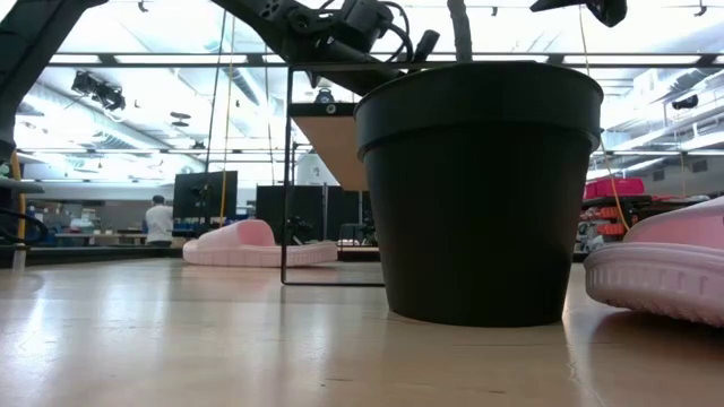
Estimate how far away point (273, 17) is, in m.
0.474
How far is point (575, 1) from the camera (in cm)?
47.1
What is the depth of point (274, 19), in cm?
47.3
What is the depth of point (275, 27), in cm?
47.2
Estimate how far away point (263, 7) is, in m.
0.481
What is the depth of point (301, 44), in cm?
48.1
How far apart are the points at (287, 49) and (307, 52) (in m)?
0.026
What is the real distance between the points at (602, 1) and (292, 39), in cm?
41.8
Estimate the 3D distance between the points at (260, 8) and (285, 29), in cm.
4.5
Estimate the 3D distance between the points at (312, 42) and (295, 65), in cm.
4.7
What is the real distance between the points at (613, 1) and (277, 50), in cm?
44.3
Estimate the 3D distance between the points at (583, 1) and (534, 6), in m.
0.057
